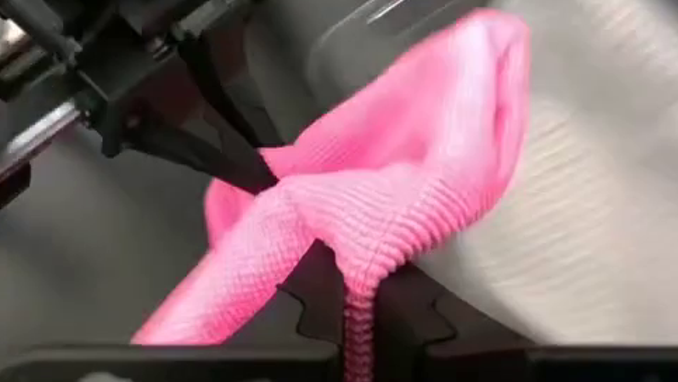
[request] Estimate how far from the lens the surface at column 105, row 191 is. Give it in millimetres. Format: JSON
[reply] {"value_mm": 440}
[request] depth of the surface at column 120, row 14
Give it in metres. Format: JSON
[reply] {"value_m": 0.150}
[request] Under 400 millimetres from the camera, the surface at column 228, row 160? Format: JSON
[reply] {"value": true}
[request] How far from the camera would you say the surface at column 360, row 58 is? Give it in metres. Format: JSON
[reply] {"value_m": 0.379}
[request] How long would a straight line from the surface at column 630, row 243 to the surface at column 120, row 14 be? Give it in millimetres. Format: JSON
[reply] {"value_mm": 236}
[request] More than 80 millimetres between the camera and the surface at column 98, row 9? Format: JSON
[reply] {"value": true}
